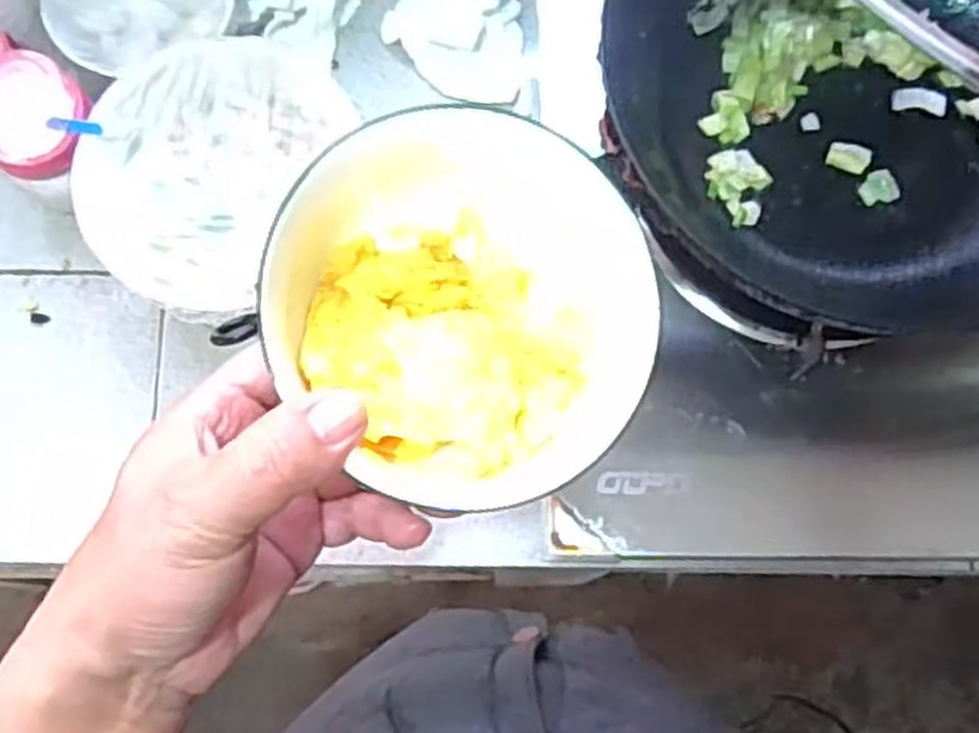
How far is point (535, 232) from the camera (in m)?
0.281
